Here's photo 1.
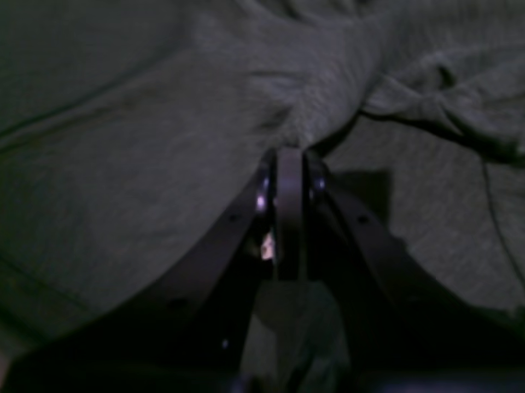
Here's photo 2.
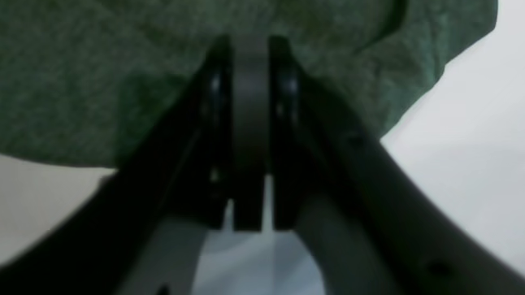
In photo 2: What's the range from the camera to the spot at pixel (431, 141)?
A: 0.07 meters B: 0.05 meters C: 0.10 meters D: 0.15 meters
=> D: 0.15 meters
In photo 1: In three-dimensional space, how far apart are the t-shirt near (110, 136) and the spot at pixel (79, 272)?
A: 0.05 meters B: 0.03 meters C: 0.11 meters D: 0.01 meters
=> C: 0.11 meters
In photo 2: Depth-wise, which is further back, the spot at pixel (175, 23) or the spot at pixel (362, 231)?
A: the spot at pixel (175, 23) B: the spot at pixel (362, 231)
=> A: the spot at pixel (175, 23)
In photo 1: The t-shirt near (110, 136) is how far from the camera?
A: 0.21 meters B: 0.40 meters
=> A: 0.21 meters
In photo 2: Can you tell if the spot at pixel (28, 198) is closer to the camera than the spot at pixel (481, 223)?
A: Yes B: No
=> A: Yes
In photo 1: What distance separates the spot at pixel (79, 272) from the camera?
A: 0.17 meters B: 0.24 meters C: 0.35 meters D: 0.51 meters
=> B: 0.24 meters
